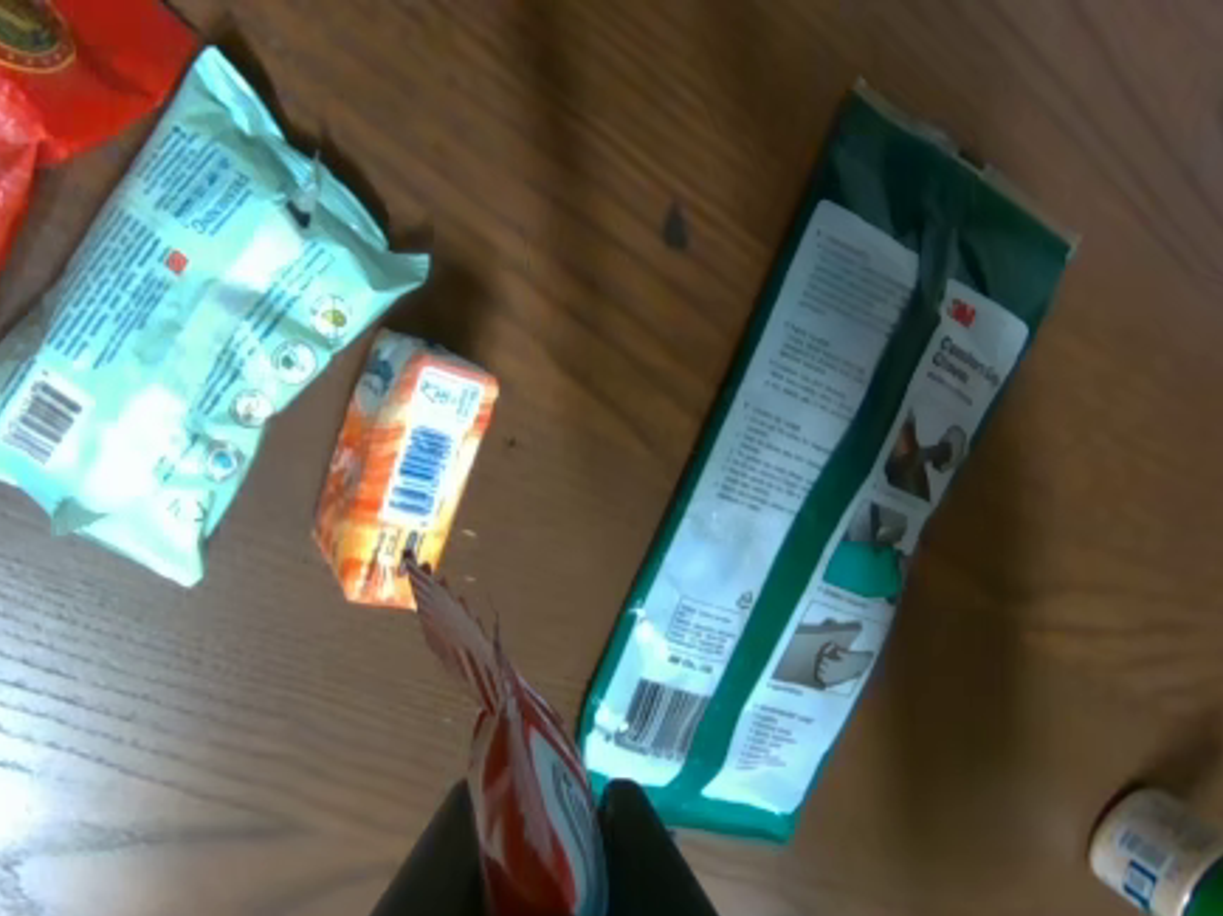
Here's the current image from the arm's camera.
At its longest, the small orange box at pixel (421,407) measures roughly 7.5 cm.
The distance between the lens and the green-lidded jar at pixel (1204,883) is 50.7 cm.
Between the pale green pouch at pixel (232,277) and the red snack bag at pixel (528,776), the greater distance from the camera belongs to the pale green pouch.
